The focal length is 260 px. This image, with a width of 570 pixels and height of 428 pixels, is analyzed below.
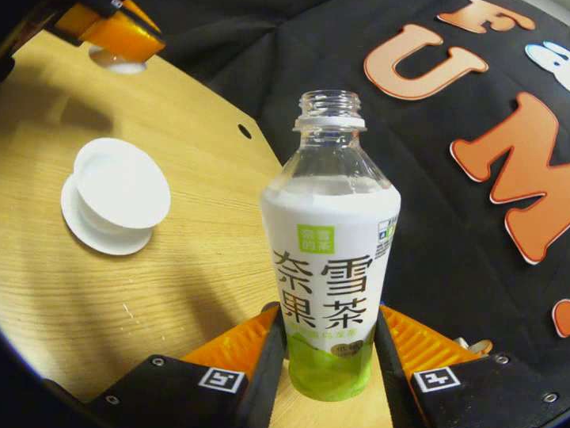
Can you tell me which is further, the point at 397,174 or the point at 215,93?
the point at 215,93

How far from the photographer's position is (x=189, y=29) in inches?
24.09

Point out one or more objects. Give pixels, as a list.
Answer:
- teacup (121, 185)
- saucer (92, 235)
- uncapped water bottle (329, 254)

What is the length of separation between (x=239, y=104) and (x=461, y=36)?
693 mm

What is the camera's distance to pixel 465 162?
39.9cm

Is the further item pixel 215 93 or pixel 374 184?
pixel 215 93

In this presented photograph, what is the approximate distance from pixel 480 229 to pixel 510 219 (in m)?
0.07

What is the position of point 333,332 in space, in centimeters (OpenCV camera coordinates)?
(2.0, 6.2, 10.4)

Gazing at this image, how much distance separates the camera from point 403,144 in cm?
48.2

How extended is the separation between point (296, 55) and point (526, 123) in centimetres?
62.5

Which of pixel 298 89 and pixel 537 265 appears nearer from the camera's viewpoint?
pixel 537 265

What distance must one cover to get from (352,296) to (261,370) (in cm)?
5.2

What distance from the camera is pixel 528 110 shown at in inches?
12.19

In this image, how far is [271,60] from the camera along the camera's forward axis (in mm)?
616

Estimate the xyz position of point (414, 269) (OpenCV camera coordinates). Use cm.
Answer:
(25.5, 13.3, 45.0)

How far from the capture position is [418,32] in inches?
17.12

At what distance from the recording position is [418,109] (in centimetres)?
45.7

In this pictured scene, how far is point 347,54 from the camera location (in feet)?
1.72
